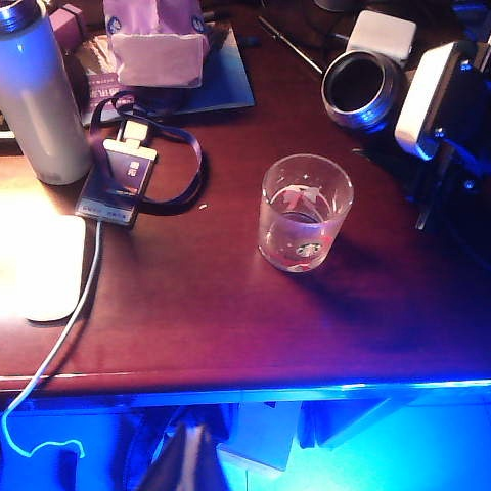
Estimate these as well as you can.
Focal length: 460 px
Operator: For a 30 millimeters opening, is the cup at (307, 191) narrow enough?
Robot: No
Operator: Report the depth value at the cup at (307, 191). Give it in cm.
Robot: 43.9 centimeters
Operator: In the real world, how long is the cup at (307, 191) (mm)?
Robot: 112 millimeters
